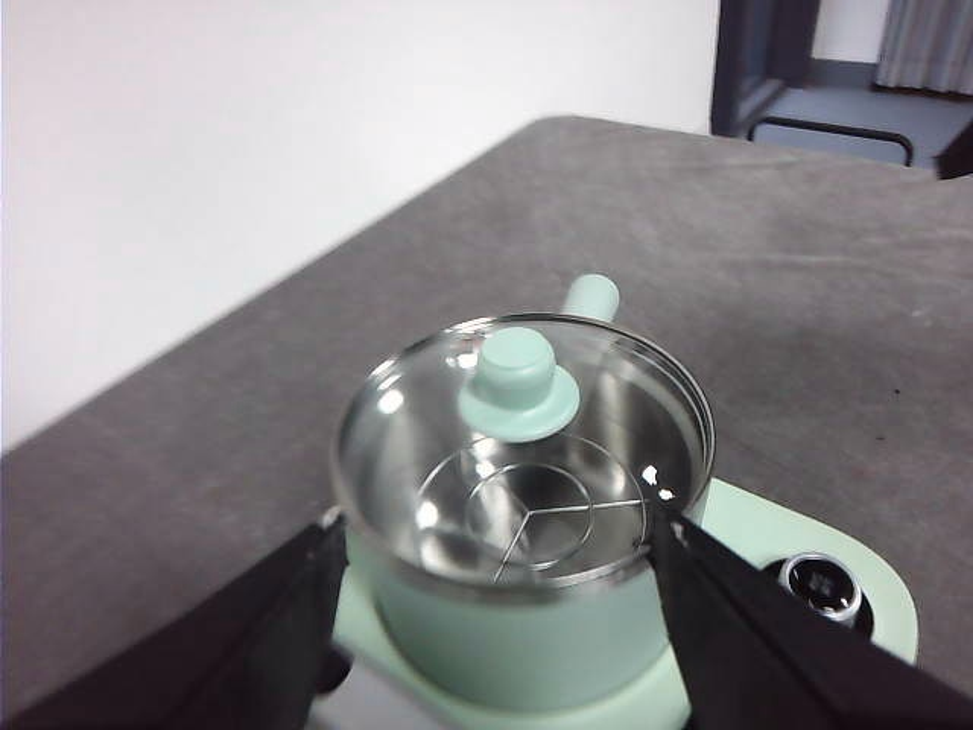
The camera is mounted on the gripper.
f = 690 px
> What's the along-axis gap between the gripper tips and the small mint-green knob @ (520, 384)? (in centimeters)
14 centimeters.
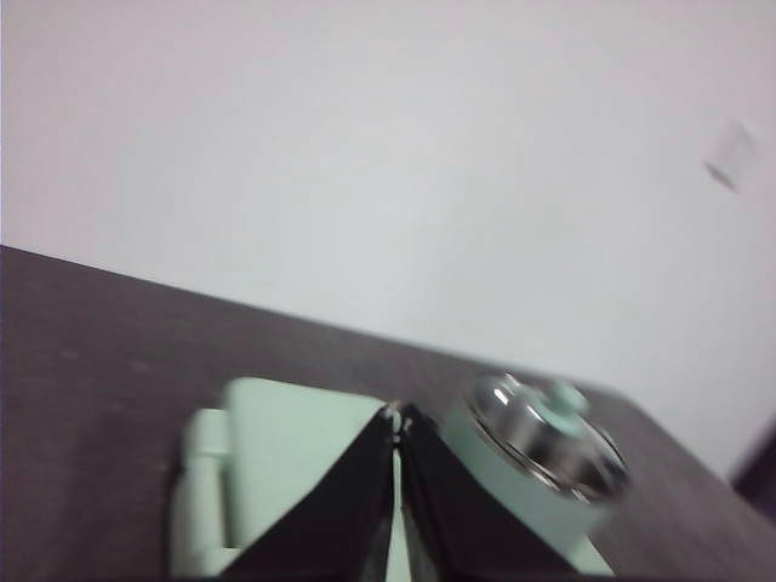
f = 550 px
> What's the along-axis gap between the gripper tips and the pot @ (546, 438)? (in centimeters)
31 centimeters.
